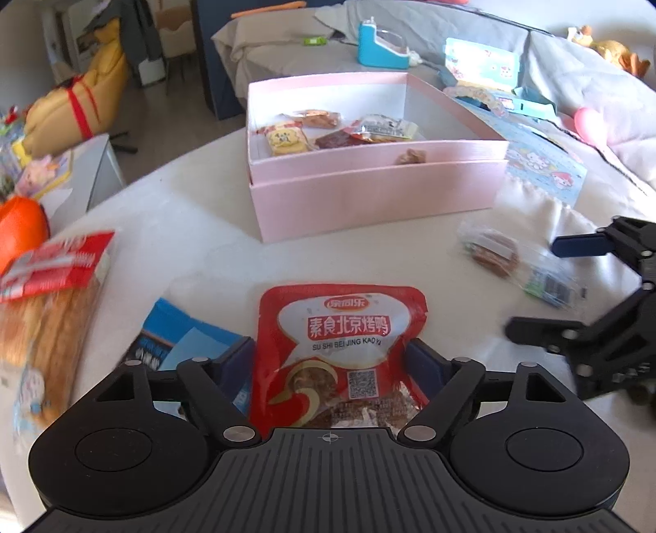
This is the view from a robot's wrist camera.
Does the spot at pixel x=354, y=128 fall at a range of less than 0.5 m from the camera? Yes.
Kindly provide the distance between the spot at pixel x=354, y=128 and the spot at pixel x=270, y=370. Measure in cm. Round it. 26 cm or so.
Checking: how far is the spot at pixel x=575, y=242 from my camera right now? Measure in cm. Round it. The camera is 19 cm from the spot at pixel x=575, y=242.
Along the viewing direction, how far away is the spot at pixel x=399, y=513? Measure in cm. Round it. Around 4 cm.
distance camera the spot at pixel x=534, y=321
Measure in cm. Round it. It's roughly 15 cm from the lens.
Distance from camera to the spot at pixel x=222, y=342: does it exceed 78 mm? Yes.
